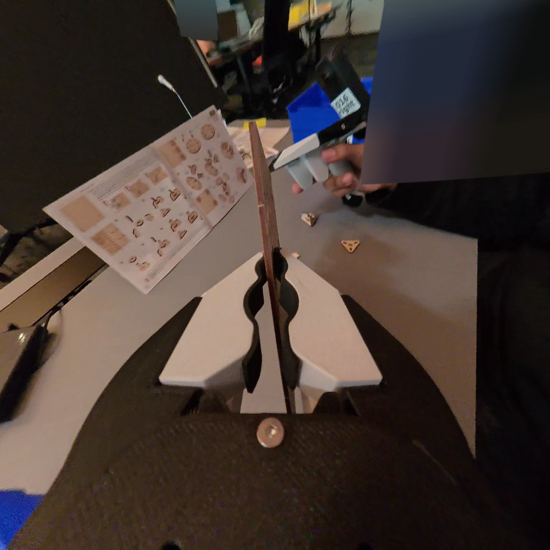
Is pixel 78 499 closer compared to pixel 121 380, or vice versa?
pixel 78 499

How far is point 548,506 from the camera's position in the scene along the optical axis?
0.189 meters

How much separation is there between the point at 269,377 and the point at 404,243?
28.9 cm

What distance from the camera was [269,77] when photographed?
6.916ft

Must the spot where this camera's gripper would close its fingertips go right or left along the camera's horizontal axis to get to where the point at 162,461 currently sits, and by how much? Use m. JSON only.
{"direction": "left", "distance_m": 0.022}

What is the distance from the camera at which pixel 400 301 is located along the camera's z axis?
0.308m

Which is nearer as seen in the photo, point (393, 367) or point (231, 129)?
point (393, 367)

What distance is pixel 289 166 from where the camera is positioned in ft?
1.091

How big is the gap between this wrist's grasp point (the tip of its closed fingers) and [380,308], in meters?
0.215

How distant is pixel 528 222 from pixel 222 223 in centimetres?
48.6

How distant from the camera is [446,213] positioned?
345mm

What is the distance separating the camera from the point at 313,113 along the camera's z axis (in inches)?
21.11

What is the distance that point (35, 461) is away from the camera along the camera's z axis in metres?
0.254

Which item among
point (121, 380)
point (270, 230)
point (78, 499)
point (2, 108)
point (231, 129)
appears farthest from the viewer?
point (231, 129)

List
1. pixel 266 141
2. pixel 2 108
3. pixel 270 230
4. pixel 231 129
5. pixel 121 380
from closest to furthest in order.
pixel 121 380 < pixel 270 230 < pixel 2 108 < pixel 266 141 < pixel 231 129

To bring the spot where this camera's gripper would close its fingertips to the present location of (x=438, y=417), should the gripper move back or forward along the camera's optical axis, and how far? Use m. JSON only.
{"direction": "back", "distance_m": 0.096}

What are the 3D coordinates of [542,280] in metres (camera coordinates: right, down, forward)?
(0.291, 0.005, 0.251)

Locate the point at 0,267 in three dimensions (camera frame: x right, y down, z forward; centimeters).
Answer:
(-195.8, -5.0, 164.5)

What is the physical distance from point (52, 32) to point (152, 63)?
5.16 inches

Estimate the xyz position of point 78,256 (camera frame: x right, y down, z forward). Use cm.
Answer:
(-40.9, -3.9, 48.1)

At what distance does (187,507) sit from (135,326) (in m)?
0.365

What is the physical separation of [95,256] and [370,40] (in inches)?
247.60

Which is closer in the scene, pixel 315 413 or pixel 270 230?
pixel 315 413

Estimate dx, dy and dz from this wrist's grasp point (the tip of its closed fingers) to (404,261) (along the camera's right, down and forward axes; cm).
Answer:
(19.6, -0.7, 19.5)

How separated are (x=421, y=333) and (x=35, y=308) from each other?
0.606m

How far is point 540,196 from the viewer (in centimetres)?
30.3

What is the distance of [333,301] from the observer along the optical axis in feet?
0.306
